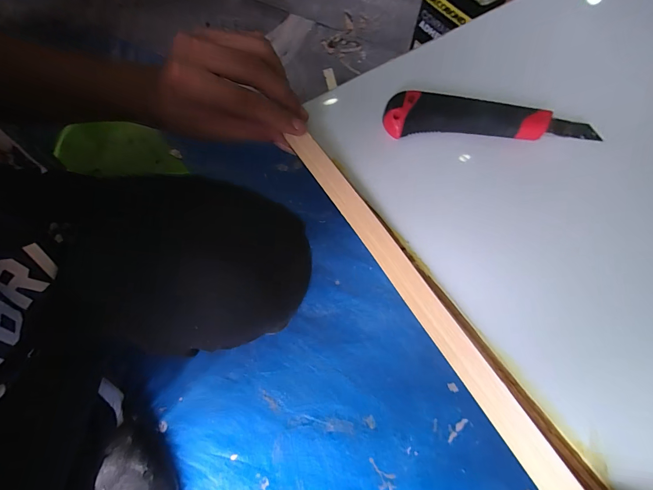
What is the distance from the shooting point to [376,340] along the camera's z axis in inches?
25.00

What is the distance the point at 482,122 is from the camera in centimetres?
28.0

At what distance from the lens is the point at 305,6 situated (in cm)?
105.5

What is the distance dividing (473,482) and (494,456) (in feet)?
0.18

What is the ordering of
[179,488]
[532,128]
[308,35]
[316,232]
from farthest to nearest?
[308,35] > [316,232] > [179,488] > [532,128]

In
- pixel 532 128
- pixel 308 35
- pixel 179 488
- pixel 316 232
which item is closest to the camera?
pixel 532 128

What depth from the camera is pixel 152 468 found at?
514mm

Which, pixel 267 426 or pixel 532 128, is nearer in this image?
pixel 532 128

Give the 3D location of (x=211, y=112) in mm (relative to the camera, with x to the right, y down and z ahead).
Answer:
(-94, -107, 269)

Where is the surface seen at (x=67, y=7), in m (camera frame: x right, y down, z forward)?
(-0.760, -0.697, 0.975)

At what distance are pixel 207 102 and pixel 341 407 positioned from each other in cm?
53.2

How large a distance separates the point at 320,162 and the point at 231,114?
81 millimetres

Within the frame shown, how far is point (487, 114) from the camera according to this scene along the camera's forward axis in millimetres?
280

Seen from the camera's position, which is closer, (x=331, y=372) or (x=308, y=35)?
(x=331, y=372)

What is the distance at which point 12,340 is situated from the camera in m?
0.26

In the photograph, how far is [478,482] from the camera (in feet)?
1.78

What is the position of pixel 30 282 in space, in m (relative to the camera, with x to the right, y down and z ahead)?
(-0.248, 0.031, 0.278)

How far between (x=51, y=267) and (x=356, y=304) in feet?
1.61

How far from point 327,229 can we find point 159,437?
0.48 m

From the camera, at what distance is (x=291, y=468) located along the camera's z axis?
0.55 metres

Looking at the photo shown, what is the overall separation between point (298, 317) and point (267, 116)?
459 millimetres

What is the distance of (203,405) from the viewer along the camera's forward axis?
23.06 inches

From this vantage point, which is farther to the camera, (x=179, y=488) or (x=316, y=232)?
(x=316, y=232)
